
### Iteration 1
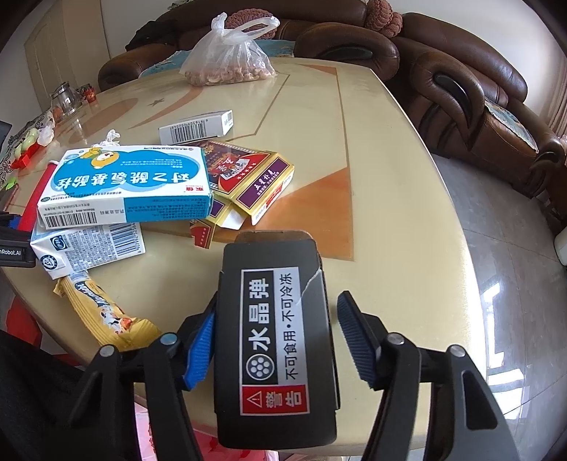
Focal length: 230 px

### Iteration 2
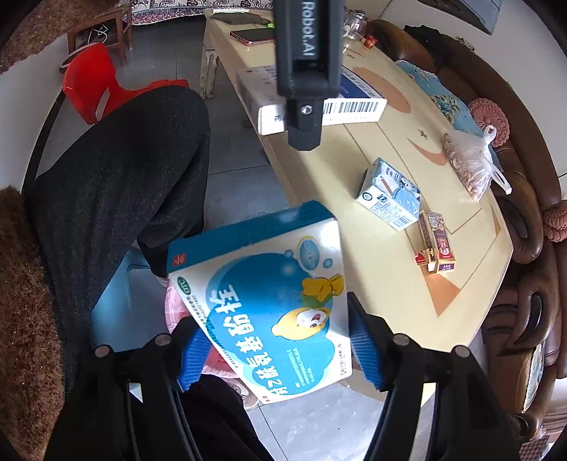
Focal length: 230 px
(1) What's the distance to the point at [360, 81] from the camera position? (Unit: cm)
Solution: 12.4 cm
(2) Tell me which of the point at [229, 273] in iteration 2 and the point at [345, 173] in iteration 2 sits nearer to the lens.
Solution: the point at [229, 273] in iteration 2
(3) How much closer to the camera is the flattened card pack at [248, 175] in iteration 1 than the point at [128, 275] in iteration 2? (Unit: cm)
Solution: 25.1 cm
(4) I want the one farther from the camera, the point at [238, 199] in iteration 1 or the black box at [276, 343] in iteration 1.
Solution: the point at [238, 199] in iteration 1
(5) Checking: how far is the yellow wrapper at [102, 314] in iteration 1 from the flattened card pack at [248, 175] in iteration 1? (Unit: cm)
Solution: 13.1 cm
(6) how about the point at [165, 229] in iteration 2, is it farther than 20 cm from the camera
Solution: yep
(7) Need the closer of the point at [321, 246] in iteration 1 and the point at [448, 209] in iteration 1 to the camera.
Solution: the point at [321, 246] in iteration 1
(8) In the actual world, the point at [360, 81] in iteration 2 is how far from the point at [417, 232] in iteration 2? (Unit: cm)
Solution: 27.0 cm
